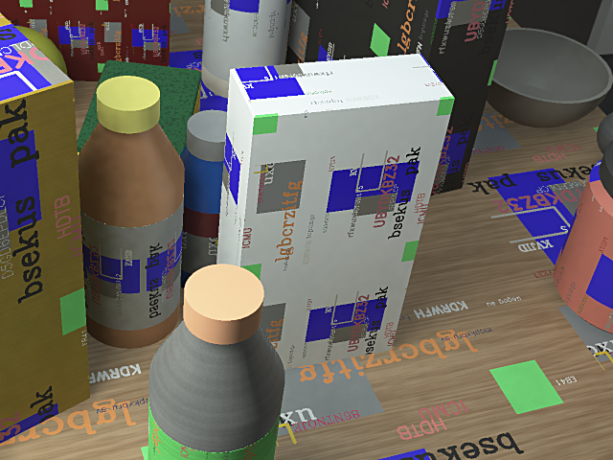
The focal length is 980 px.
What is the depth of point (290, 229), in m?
0.473
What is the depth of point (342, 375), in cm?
54.7
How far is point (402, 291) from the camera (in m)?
0.532
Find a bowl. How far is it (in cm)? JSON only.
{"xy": [547, 78], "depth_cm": 79.5}
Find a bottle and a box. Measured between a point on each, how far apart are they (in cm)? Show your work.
Bottle: at (130, 218), depth ~ 48.1 cm
Box: at (330, 195), depth ~ 46.6 cm
Offset in the image plane ~ 9.9 cm
Depth offset = 48.1 - 46.6 = 1.5 cm
Total distance = sqrt(offset in the image plane**2 + depth offset**2) = sqrt(9.9**2 + 1.5**2) = 10.0 cm
